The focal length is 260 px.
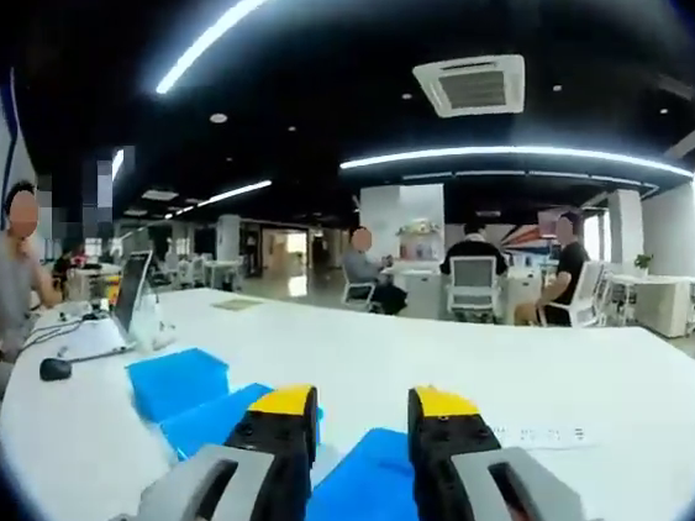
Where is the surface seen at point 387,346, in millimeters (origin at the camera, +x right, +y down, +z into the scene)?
(99, 217, 632)

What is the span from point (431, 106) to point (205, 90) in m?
2.39

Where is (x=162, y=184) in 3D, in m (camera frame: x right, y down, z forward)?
(-3.802, -1.562, 4.203)

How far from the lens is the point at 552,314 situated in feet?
4.93

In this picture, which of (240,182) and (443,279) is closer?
(443,279)

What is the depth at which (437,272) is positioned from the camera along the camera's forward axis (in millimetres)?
3023

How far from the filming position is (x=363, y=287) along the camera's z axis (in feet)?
8.90

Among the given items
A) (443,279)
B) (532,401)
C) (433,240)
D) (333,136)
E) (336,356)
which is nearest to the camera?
(532,401)

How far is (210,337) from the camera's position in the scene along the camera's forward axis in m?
0.65

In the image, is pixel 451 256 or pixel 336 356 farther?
pixel 451 256

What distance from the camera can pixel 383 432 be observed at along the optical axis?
223 mm

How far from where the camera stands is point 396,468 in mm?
186

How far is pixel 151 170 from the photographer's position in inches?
144.74

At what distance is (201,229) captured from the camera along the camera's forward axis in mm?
4568

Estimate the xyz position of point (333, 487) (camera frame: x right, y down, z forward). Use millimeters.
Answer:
(-15, 189, 157)

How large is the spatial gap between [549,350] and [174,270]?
18.220 feet

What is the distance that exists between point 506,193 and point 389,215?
2.28 metres

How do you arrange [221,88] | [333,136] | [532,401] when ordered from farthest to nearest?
1. [333,136]
2. [221,88]
3. [532,401]

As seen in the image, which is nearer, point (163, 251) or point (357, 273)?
point (357, 273)

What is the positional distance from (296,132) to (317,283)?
7.918 ft

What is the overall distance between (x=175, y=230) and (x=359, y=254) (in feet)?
13.27

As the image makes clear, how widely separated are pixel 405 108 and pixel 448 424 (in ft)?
9.74

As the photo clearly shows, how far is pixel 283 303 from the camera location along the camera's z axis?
116.9cm
